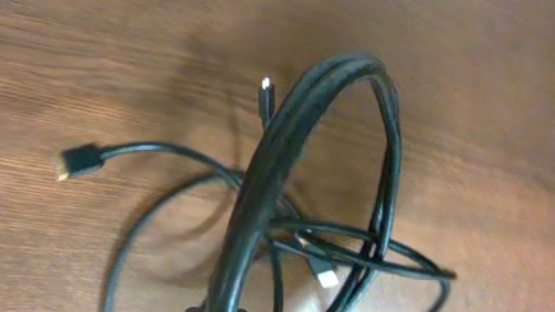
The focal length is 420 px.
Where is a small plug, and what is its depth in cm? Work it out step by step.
Position in the image: (82, 161)
Endpoints: (57, 167), (102, 155)
Size in the image = sqrt((102 - 57)^2 + (167 - 155)^2) = 47 px
Actual size ≈ 2.9 cm
Distance from the camera = focal length * actual size / size in the image = 420 * 2.9 / 47 = 25.9 cm
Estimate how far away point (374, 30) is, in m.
0.37
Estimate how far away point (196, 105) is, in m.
0.31
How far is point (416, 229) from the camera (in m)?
0.40
